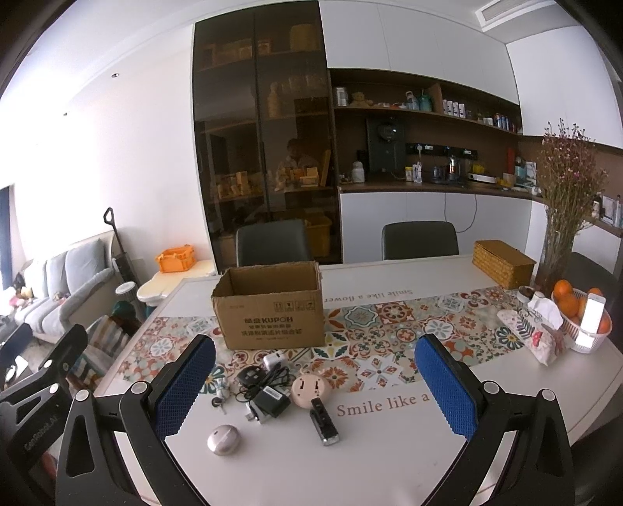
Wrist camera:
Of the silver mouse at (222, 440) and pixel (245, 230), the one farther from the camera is pixel (245, 230).
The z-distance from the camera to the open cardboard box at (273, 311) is 47.5 centimeters.
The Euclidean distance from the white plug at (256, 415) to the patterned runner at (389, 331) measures 36.4 centimeters.
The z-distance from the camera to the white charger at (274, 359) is 44.1 centimeters.
